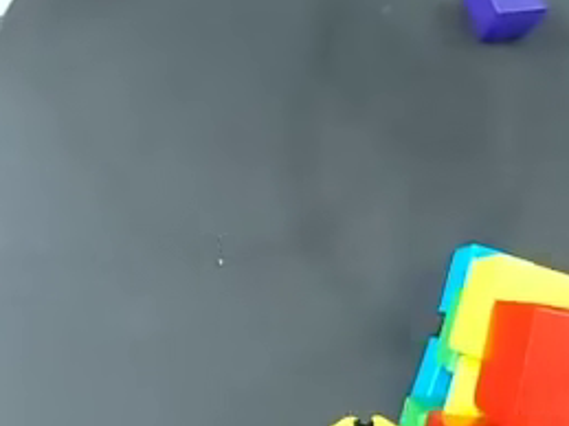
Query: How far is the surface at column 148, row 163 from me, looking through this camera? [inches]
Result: 8.7 in.
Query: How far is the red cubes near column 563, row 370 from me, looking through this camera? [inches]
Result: 3.1 in.
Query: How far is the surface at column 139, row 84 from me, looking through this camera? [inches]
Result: 9.1 in.
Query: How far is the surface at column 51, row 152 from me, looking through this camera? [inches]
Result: 9.1 in.
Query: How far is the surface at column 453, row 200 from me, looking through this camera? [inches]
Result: 8.0 in.
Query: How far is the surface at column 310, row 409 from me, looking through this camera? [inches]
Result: 7.6 in.
